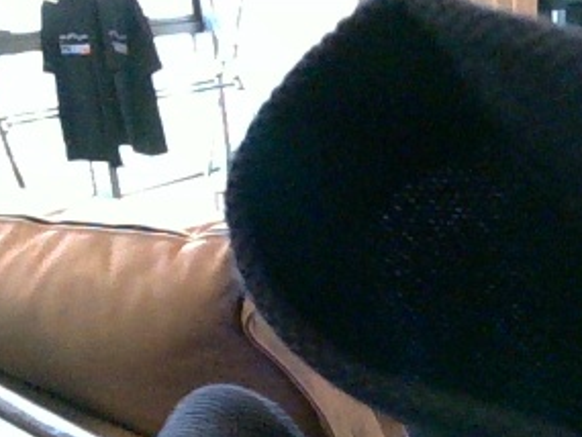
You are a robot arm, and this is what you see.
Determine whether the tan leather sofa located at (74,307) is located at a distance greater than 1400 millimetres from the camera.
1: No 2: Yes
1
the depth at the point at (221,360)?
1: 1298 millimetres 2: 867 millimetres 3: 1942 millimetres 4: 580 millimetres
4
distance from camera to the point at (146,305)?
1: 594 millimetres 2: 993 millimetres
1
For this image, determine the depth of the point at (248,340).
1: 299 millimetres 2: 1068 millimetres 3: 2017 millimetres 4: 565 millimetres
4
What's the camera depth reading for the point at (66,235)?
1: 1309 millimetres 2: 2506 millimetres 3: 4800 millimetres 4: 683 millimetres
4
How far is the point at (199,233) from where the picture was taken?
1: 1759 millimetres 2: 357 millimetres 3: 1034 millimetres 4: 607 millimetres
4
